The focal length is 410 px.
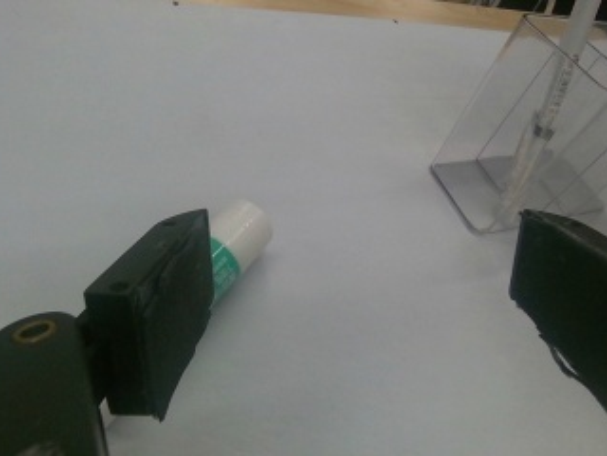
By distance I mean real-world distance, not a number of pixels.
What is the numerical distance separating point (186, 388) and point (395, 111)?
0.766ft

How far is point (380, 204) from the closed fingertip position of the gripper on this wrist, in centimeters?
13.1

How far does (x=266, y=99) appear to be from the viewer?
0.898 ft

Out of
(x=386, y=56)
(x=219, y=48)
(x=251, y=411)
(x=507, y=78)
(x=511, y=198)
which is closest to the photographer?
(x=251, y=411)

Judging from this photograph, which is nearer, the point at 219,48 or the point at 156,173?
the point at 156,173

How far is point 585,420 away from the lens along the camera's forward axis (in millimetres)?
181

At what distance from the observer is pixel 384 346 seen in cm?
18.3

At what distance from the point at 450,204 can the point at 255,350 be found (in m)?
0.151

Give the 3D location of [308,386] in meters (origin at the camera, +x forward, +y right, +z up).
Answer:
(0.165, 0.002, -0.064)

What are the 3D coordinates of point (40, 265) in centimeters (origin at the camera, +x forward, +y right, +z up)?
(17.2, -10.8, -1.5)

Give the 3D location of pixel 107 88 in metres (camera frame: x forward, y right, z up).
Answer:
(0.246, -0.115, 0.082)

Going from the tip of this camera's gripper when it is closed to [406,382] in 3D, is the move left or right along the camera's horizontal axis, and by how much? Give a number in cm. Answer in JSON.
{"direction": "right", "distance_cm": 3.0}

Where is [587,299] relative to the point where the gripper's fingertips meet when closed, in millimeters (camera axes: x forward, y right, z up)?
(-35, 39, -12)

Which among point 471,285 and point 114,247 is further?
point 471,285

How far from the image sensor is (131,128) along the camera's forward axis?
23.0cm

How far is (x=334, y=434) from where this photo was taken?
156 mm

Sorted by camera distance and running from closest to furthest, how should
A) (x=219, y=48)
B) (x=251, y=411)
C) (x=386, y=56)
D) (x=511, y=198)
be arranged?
(x=251, y=411) → (x=511, y=198) → (x=219, y=48) → (x=386, y=56)

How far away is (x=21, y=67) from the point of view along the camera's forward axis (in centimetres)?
24.1

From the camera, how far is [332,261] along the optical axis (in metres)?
0.205

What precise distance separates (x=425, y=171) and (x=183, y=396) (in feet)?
0.632

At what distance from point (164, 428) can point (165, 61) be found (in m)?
0.224

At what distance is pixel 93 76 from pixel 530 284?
0.847ft

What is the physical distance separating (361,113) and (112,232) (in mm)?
181

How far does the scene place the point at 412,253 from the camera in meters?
0.220

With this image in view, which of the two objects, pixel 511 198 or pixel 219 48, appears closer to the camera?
pixel 511 198

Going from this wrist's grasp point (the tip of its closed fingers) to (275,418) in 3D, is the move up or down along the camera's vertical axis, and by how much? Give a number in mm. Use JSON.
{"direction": "down", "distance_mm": 70}

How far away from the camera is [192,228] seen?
0.279ft
